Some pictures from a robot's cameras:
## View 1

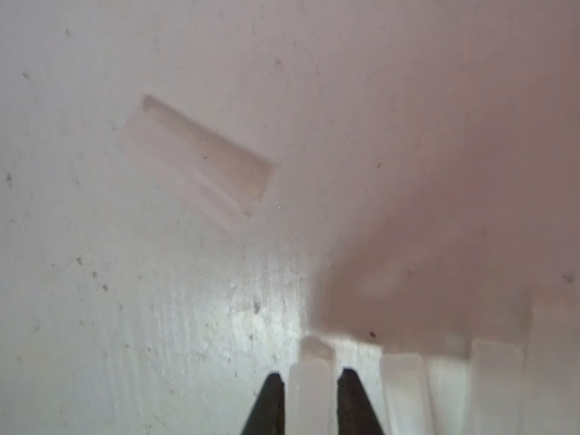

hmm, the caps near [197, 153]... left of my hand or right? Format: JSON {"estimate": "left"}
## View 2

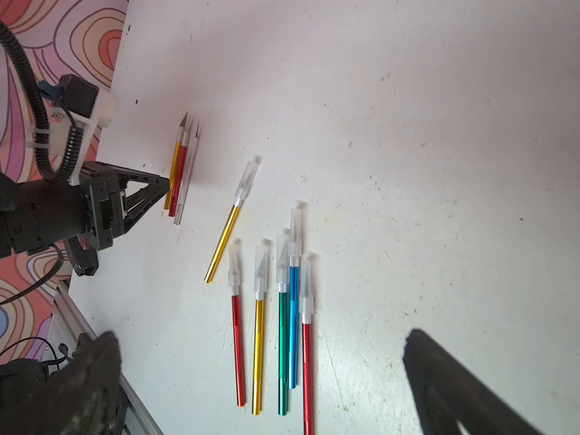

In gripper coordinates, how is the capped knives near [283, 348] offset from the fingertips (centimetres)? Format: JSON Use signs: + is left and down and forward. {"left_cm": -1.5, "down_cm": 15.6, "forward_cm": 11.0}
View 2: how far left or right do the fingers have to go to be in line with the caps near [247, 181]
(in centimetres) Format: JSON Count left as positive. {"left_cm": 2.2}
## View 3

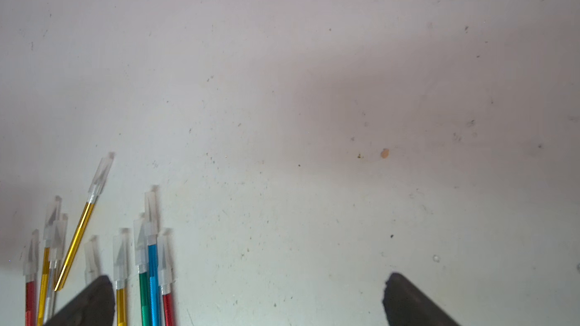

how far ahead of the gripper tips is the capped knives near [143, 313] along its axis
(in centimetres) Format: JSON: {"estimate_cm": 10.0}
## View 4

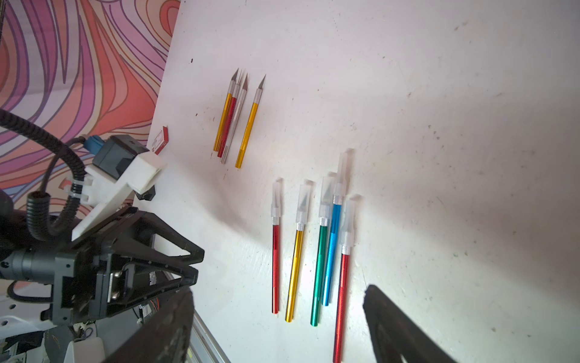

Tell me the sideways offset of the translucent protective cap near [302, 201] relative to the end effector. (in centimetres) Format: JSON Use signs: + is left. {"left_cm": -2.3}
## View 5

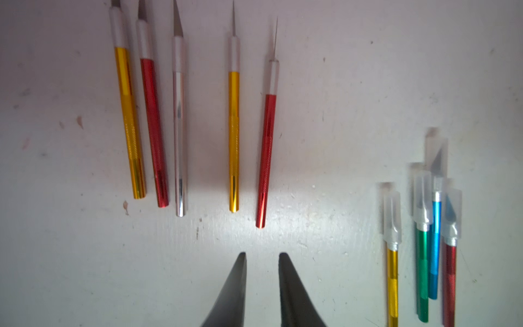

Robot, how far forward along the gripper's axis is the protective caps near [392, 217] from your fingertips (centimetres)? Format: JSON {"estimate_cm": 4.9}
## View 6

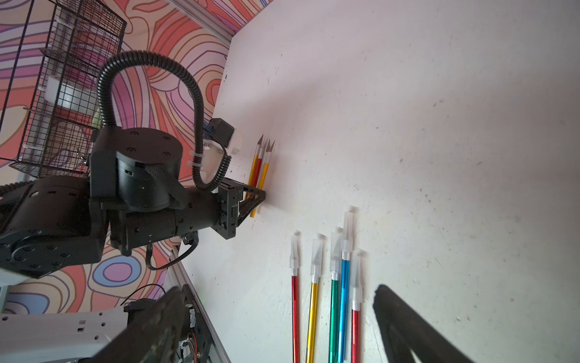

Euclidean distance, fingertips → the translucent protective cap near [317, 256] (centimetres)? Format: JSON {"estimate_cm": 16.5}
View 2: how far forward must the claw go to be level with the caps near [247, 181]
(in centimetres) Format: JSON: {"estimate_cm": 23.5}
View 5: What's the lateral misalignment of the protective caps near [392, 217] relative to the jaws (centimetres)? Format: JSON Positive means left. {"left_cm": -10.5}
